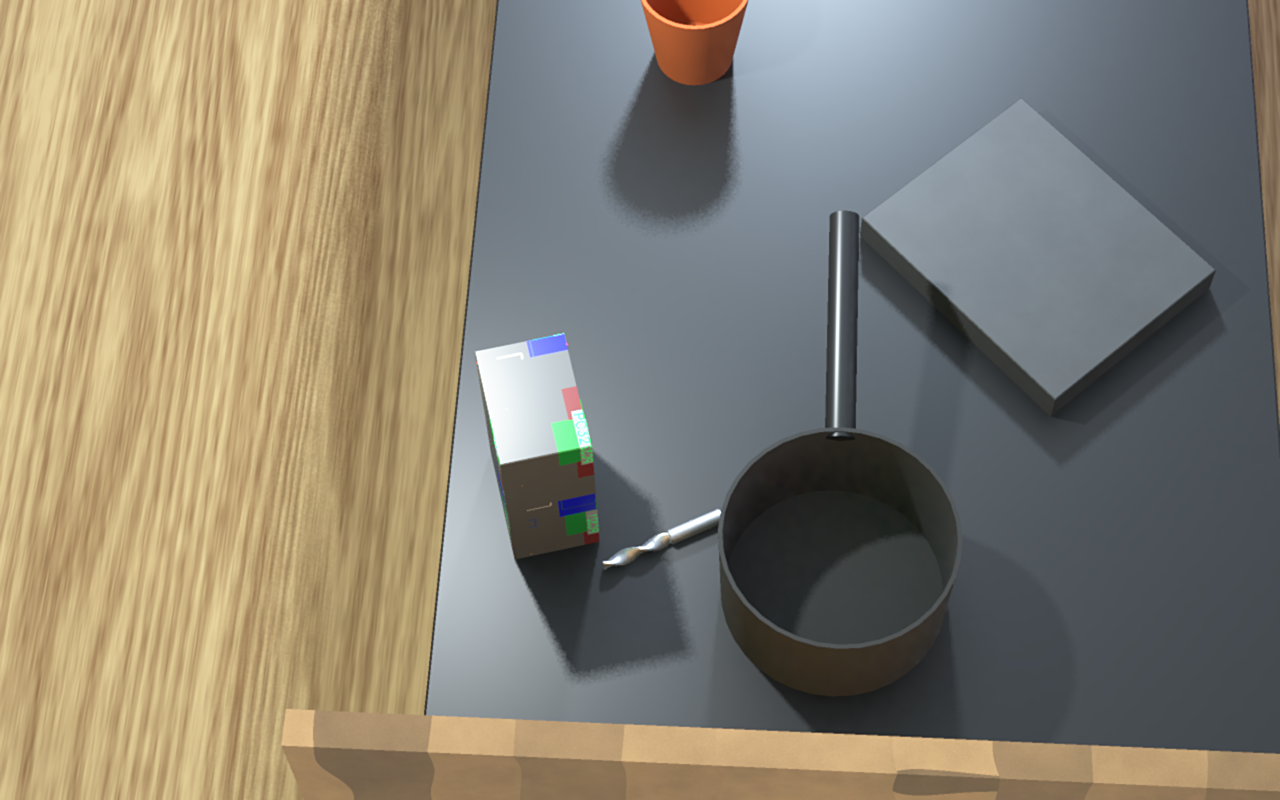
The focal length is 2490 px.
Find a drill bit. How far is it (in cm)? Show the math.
Pixel: (666, 538)
Edge pixels: (603, 565), (719, 516)
Span in pixels = sqrt((719 - 603)^2 + (565 - 516)^2) = 126 px
True span ≈ 9.3 cm
Distance = focal length * true span / span in pixels = 2490 * 9.3 / 126 = 183.8 cm
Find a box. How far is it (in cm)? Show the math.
Pixel: (1036, 255)
Edge pixels: (939, 159), (1136, 346)
Span in pixels = sqrt((1136 - 939)^2 + (346 - 159)^2) = 272 px
True span ≈ 21.7 cm
Distance = focal length * true span / span in pixels = 2490 * 21.7 / 272 = 198.7 cm
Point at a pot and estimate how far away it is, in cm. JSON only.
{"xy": [838, 533], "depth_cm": 183.5}
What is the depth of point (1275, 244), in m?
2.831
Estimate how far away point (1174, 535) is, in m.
1.834
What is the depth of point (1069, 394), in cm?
187.4
